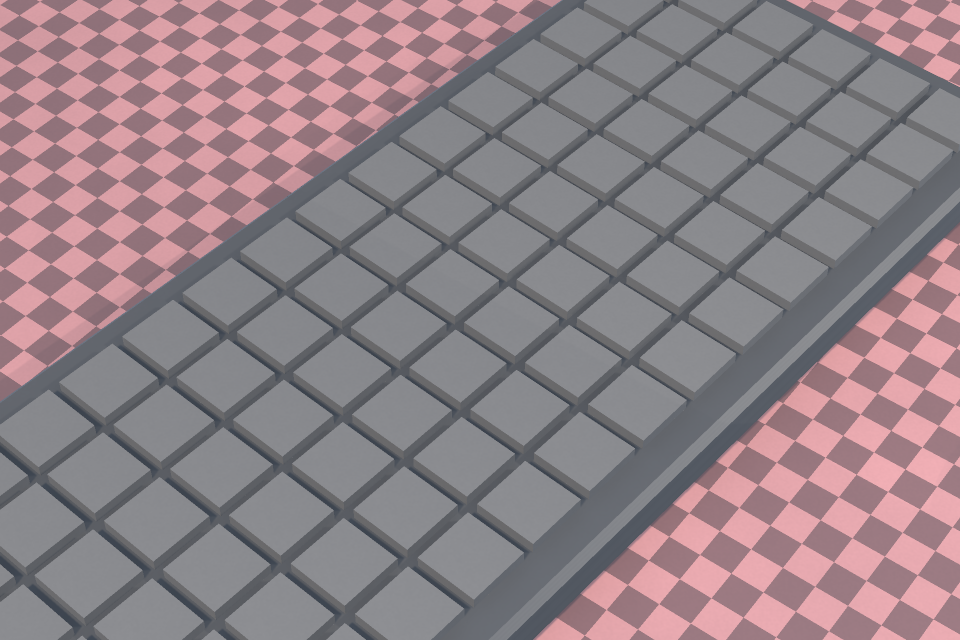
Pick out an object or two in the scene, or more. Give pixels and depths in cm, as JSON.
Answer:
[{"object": "keyboard", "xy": [479, 337], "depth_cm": 43.6}]

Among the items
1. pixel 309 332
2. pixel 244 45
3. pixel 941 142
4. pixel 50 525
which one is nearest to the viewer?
pixel 50 525

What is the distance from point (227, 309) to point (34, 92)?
0.394ft

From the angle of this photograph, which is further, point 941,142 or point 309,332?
point 941,142

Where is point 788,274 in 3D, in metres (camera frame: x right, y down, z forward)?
(0.075, -0.011, 0.448)

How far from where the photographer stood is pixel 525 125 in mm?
484

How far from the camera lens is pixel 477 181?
1.541ft

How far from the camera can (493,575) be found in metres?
0.39

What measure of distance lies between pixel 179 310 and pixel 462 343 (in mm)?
68

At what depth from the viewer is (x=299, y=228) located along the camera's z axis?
0.46 m

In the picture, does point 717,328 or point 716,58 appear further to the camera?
point 716,58

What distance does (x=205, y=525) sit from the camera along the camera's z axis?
398 millimetres

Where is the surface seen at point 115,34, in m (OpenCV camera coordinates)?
(-0.106, -0.083, 0.537)

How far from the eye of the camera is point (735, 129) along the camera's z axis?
0.48m

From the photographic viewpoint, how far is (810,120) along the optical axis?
486 millimetres

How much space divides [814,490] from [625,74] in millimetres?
135

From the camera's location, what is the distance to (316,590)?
1.273ft
